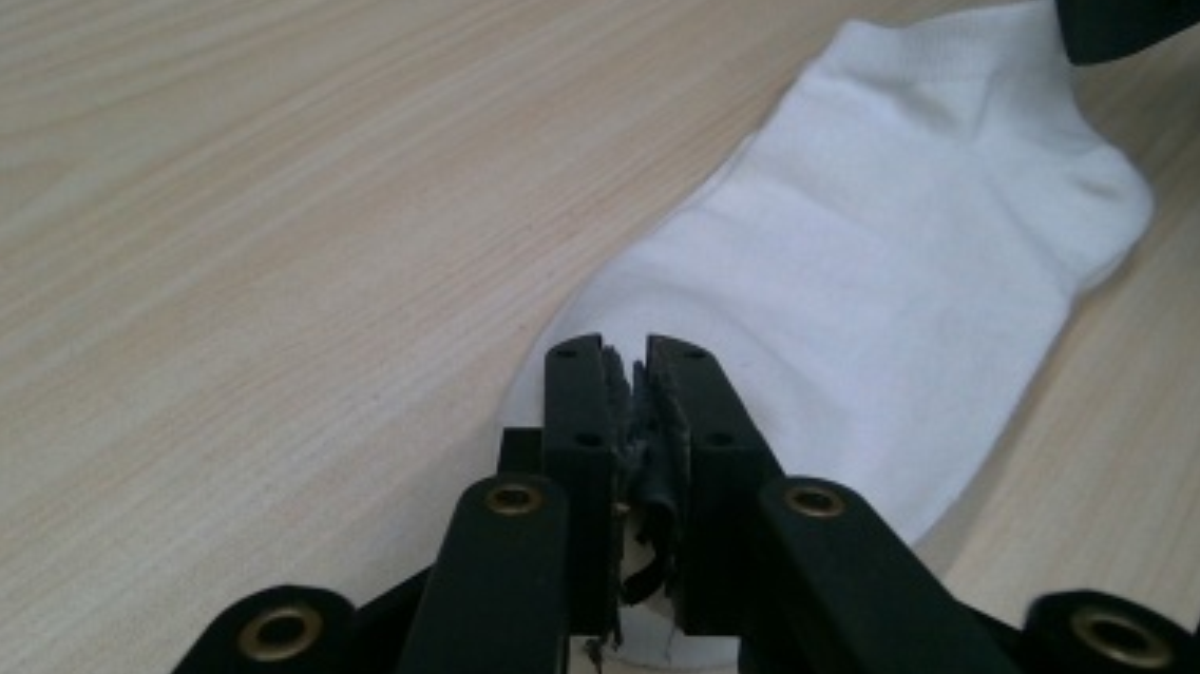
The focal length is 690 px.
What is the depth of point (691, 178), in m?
0.179
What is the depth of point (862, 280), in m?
0.144
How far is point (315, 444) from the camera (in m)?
0.132
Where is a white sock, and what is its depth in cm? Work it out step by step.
Location: (881, 254)
Edge pixels: (726, 161), (1000, 434)
Size in the image = sqrt((1000 - 726)**2 + (434 - 161)**2) = 387 px
True size ~ 8.7 cm
Distance = focal length * true size / size in the image = 690 * 8.7 / 387 = 15.5 cm
